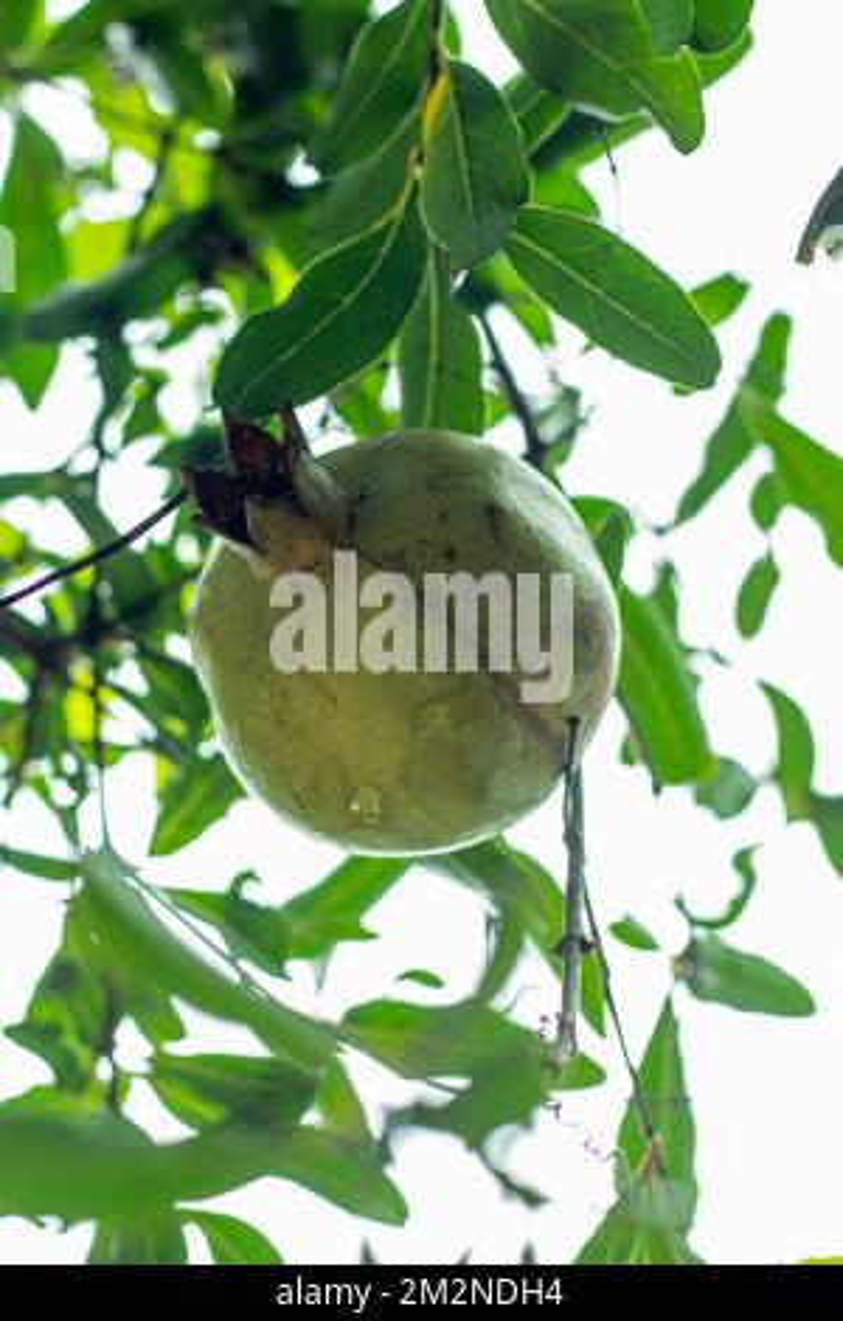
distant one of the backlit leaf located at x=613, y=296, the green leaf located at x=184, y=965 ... The backlit leaf.
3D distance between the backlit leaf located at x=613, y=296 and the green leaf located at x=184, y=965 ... 0.215 m.
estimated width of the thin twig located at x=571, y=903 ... 0.003 m.
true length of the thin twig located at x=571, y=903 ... 0.062 m.
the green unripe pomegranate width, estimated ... 0.079 m.
